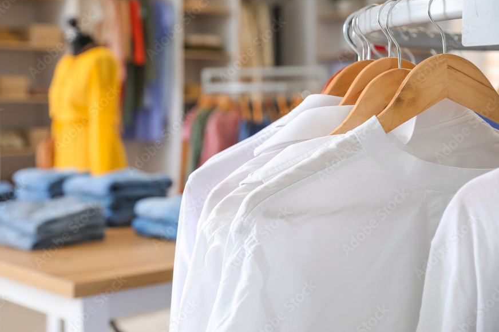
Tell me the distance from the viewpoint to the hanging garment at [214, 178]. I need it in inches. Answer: Roughly 65.3 in.
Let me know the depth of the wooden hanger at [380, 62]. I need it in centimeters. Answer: Roughly 166.5 cm from the viewpoint.
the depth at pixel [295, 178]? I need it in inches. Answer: Roughly 58.3 in from the viewpoint.
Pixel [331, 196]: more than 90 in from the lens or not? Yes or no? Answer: No
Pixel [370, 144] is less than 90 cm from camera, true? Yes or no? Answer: No
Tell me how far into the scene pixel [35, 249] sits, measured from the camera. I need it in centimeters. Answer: Pixel [35, 249] sits about 226.5 cm away.
